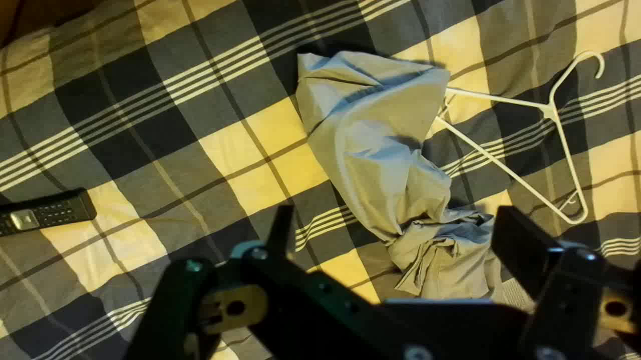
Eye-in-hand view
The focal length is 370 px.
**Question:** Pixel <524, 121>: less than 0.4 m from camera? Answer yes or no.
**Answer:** no

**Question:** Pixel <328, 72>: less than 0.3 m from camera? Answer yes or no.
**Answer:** no

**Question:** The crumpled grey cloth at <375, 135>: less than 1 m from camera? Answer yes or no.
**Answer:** yes

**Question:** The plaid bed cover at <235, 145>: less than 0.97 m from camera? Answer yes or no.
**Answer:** yes

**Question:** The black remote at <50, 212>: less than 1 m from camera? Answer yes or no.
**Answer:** yes

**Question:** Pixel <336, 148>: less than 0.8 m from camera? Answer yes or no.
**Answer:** yes

